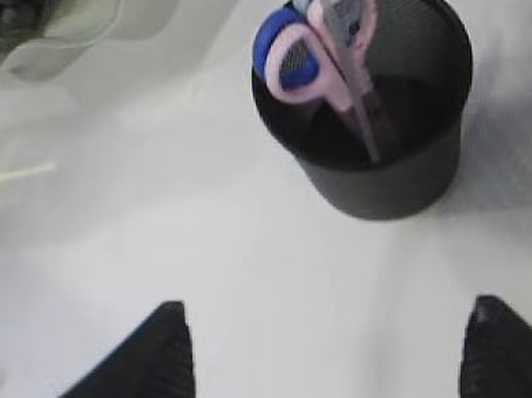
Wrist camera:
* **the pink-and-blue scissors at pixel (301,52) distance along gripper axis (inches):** 6
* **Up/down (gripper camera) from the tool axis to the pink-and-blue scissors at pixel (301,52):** up
